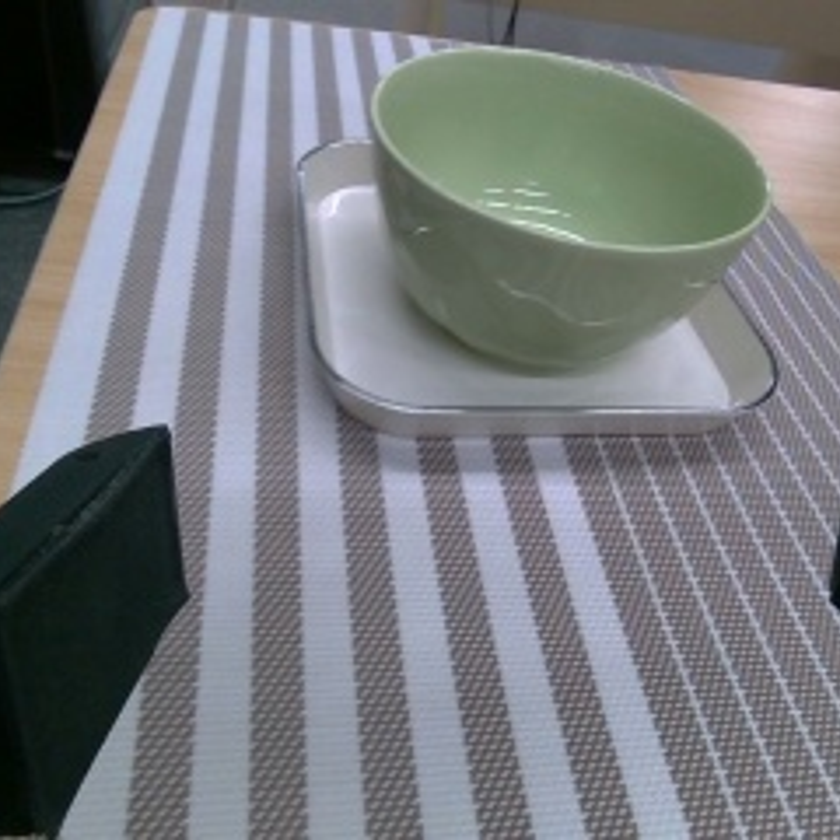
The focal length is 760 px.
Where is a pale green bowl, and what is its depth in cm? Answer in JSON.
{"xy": [579, 197], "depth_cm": 28.4}
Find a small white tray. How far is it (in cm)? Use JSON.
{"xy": [411, 383], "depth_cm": 23.6}
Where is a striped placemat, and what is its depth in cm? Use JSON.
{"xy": [509, 638], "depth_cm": 18.3}
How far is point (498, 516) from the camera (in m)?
0.208
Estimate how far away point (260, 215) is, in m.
0.288
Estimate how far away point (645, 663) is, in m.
0.185
